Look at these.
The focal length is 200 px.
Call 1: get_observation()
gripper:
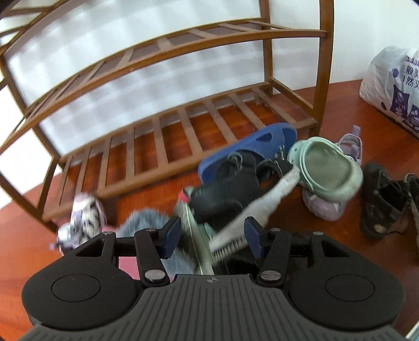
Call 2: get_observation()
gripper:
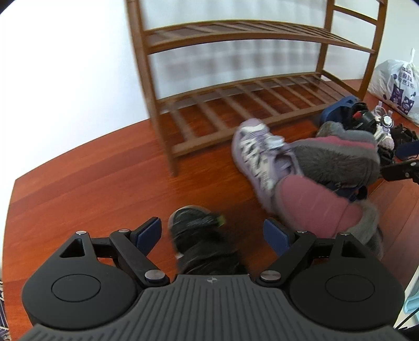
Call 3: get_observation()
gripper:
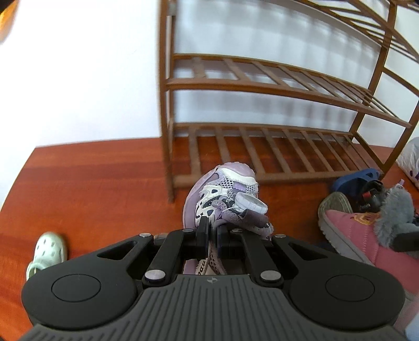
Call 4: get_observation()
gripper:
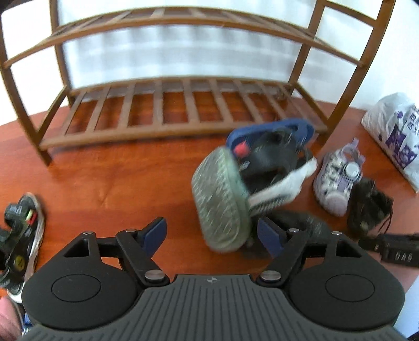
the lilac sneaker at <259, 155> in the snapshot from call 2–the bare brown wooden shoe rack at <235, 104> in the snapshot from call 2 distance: 20.3 cm
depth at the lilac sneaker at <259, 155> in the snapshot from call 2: 31.3 cm
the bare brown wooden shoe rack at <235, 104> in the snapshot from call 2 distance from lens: 46.1 cm
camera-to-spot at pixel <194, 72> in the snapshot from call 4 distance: 47.9 cm
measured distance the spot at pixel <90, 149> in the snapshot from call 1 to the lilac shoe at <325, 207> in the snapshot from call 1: 55.5 cm
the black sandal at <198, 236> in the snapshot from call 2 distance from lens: 23.6 cm
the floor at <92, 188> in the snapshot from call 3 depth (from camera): 39.8 cm
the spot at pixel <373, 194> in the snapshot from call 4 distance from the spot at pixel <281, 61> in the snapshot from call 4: 44.0 cm
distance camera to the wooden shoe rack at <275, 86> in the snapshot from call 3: 26.2 cm
